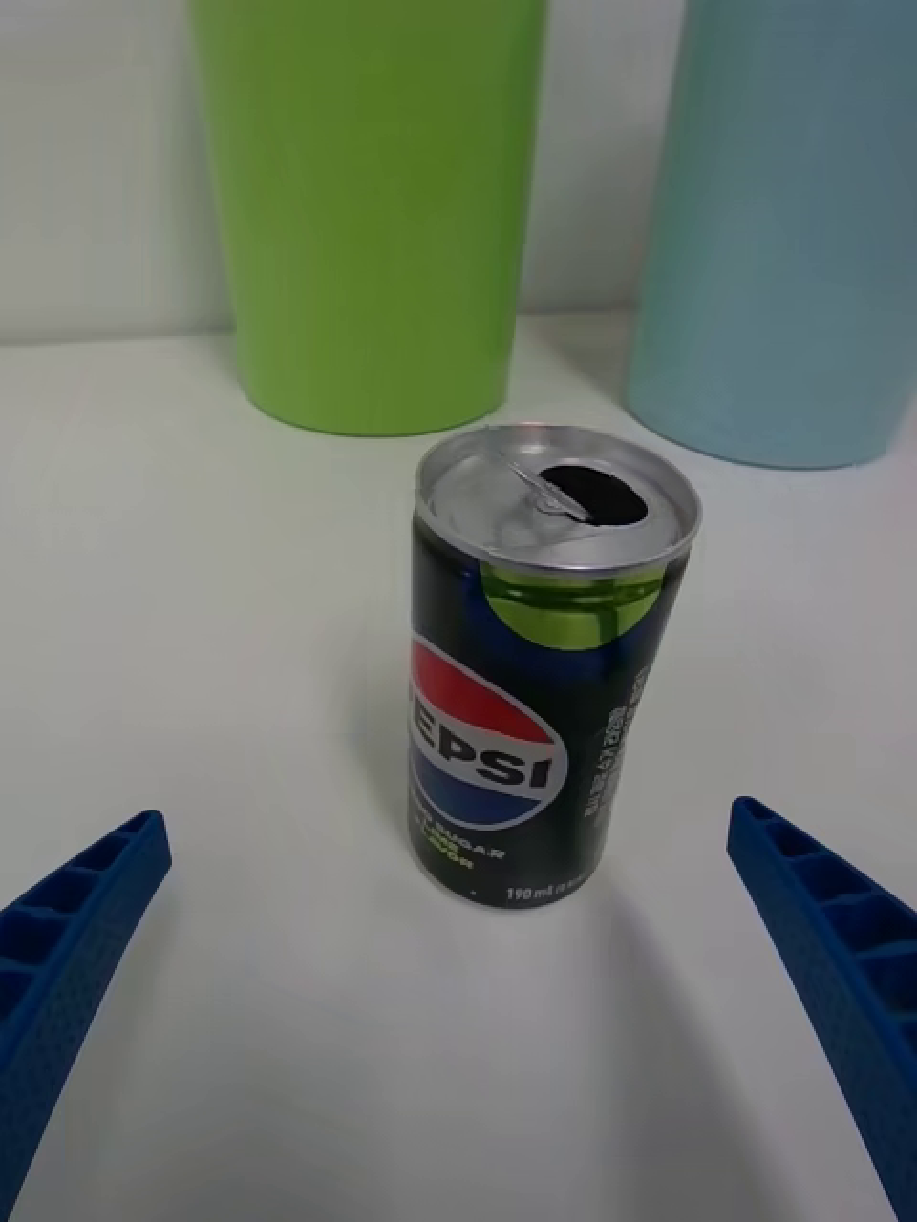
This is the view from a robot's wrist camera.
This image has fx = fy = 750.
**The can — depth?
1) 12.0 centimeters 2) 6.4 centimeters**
1

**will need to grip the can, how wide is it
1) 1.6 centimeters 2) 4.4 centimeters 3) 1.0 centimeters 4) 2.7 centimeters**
2

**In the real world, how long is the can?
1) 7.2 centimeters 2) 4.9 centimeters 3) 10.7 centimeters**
3

